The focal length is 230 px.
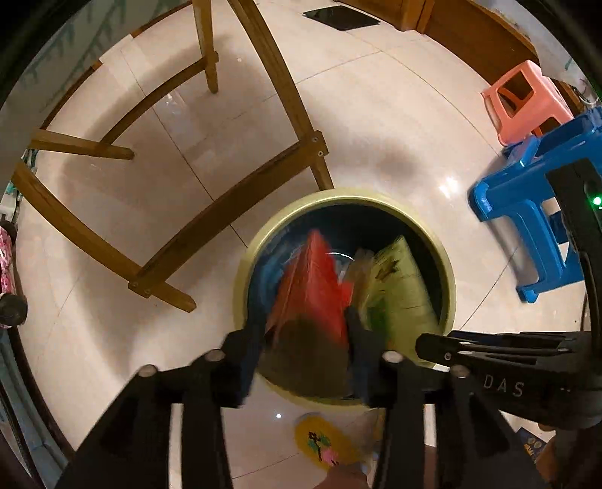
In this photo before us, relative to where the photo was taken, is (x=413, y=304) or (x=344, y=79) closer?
(x=413, y=304)

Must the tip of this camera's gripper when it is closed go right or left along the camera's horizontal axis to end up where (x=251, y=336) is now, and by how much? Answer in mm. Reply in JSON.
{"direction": "left", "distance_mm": 20}

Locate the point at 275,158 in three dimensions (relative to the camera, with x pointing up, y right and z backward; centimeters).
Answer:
(13.9, -3.6, -32.1)

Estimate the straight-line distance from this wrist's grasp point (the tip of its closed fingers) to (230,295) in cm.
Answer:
36.2

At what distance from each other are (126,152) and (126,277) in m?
0.453

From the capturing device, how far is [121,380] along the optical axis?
42.7 cm

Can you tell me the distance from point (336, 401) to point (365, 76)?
0.779m

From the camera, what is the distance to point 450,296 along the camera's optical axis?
0.207m

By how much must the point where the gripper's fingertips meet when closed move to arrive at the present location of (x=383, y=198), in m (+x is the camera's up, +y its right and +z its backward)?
(0.091, 0.086, -0.093)

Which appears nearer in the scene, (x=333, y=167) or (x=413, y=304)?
(x=413, y=304)

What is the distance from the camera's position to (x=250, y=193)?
1.080ft

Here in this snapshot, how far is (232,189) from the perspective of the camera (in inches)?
12.43

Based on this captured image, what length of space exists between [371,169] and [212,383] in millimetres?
515

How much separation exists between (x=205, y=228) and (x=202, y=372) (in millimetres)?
289

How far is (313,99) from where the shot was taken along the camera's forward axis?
0.518 m

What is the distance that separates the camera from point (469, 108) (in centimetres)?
51.6

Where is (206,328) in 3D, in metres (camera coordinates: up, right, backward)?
(-0.162, -0.200, -0.449)

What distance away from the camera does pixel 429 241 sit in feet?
0.717

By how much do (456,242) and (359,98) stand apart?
17.76 inches

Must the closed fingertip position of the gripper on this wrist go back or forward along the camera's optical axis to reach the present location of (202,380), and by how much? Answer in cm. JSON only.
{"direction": "back", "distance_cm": 6.9}

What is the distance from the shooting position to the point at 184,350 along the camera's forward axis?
44.2 cm

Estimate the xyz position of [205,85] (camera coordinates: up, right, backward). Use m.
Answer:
(0.532, -0.297, -0.548)

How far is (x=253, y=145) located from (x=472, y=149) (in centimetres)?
62.0

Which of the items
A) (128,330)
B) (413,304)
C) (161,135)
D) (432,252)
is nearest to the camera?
(413,304)

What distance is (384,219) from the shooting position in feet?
0.810

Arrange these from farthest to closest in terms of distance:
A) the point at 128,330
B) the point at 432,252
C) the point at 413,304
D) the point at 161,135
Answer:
the point at 161,135, the point at 128,330, the point at 432,252, the point at 413,304

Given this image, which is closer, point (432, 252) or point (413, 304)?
point (413, 304)
